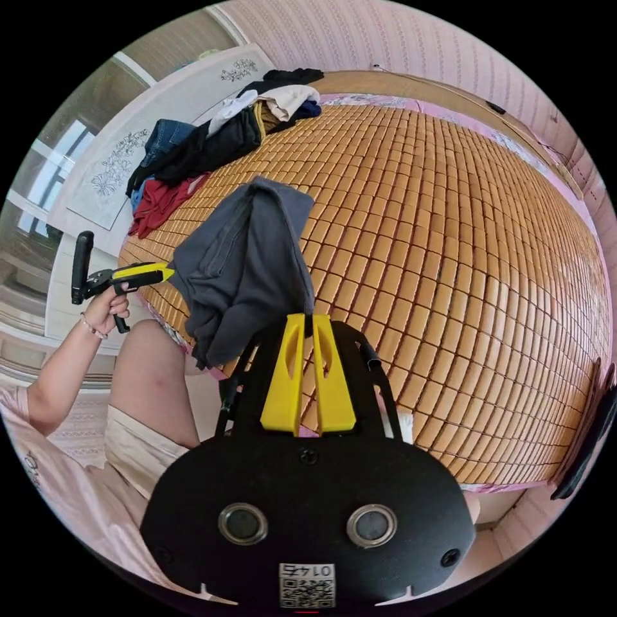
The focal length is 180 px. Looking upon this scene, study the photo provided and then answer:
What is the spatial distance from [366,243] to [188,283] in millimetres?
267

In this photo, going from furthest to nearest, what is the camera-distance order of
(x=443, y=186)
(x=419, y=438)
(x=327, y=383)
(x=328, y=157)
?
1. (x=328, y=157)
2. (x=443, y=186)
3. (x=419, y=438)
4. (x=327, y=383)

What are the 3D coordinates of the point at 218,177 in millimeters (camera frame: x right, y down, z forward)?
(-234, -354, 354)

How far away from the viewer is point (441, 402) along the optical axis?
15.1 cm

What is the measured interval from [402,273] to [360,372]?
164 millimetres

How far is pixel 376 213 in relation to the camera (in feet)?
0.71

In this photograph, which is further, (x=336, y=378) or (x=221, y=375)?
(x=221, y=375)

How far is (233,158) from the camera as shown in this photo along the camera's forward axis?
33.7cm

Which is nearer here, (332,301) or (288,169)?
(332,301)

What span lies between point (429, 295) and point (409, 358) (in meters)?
0.08

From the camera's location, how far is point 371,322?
193 mm

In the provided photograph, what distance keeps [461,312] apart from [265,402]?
22.0cm

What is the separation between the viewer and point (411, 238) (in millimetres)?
197

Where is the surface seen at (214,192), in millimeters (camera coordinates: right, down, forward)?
(-223, -288, 338)

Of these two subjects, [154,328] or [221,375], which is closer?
[221,375]

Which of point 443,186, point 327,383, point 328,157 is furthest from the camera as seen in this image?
point 328,157

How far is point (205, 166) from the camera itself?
34.5 centimetres

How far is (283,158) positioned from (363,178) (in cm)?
18.9

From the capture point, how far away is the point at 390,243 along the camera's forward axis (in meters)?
0.20

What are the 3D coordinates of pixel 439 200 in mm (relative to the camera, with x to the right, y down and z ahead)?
(196, -169, 194)

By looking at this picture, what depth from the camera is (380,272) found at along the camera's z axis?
0.657 feet

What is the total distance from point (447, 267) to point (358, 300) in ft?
0.40

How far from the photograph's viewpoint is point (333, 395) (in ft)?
0.22
